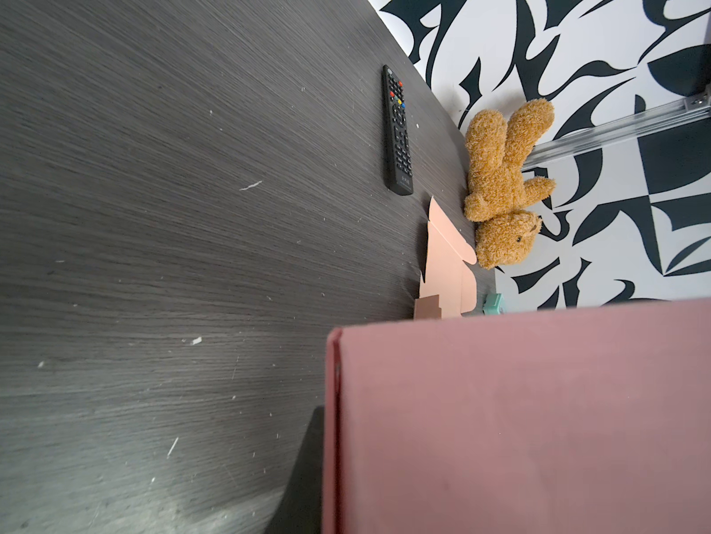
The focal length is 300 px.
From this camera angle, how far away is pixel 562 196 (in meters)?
0.76

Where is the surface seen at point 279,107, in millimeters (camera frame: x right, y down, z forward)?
(-71, -139, 266)

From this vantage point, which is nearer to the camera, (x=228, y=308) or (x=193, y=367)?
(x=193, y=367)

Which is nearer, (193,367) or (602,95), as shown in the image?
(193,367)

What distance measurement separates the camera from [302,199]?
0.911 feet

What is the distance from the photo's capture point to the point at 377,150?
388 mm

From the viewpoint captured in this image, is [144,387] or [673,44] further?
[673,44]

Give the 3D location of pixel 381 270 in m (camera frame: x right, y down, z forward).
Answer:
(0.032, 0.003, 0.369)

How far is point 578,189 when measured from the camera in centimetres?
74.0

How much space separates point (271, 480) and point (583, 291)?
0.75 metres

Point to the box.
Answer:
[547, 416]

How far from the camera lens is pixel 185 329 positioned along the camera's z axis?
18.7 centimetres

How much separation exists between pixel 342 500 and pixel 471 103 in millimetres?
751

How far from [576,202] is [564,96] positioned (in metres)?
0.23

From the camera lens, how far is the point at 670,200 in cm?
64.0

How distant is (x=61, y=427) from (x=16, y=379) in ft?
0.10

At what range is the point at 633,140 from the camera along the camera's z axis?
0.69 m

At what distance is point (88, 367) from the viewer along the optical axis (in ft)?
0.49
